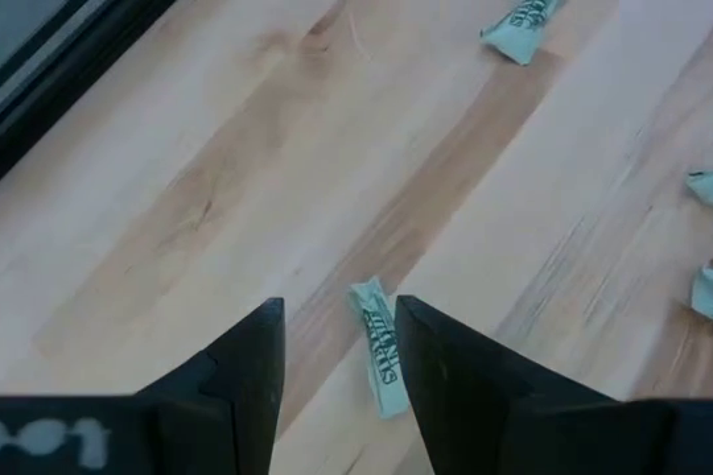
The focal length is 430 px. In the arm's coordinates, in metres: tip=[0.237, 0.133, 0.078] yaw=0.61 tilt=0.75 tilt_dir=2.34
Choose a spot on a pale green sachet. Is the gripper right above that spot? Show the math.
Pale green sachet: pixel (369, 298)
Going straight down, the gripper lands at: (357, 359)
Offset right in the image ≈ 0.007 m
Offset up in the image ≈ 0.026 m
Image right, in the arm's axes = (cos(yaw), sin(yaw)) = (cos(0.61), sin(0.61)) = (0.820, 0.573)
Image up, in the arm's axes = (-sin(yaw), cos(yaw)) = (-0.573, 0.820)
Move = offset right × image right + offset up × image up = 0.007 × (0.820, 0.573) + 0.026 × (-0.573, 0.820) = (-0.009, 0.025) m
Target = tip + move = (0.237, 0.133) + (-0.009, 0.025) = (0.228, 0.158) m
Length of the move = √((-0.009)² + 0.025²) = 0.027 m
Lined up (within 0.02 m)? 0.027 ≥ 0.02, so no
